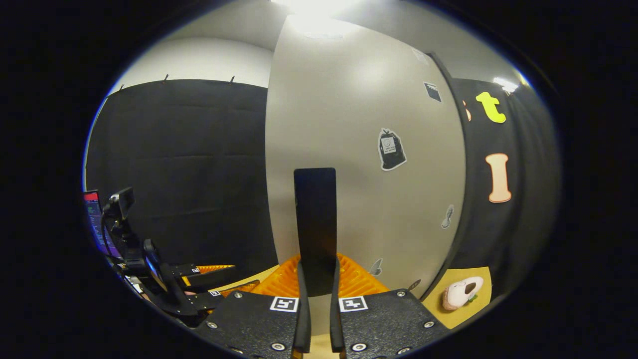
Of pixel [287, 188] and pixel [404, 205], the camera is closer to pixel [287, 188].
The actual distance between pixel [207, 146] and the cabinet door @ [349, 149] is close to 53 cm.
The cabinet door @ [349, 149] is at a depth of 15 cm.
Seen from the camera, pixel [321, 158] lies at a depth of 15 cm.
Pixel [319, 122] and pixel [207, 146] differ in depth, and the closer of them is pixel [319, 122].
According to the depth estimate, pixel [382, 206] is 16 cm from the camera.
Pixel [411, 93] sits 15 cm from the camera.
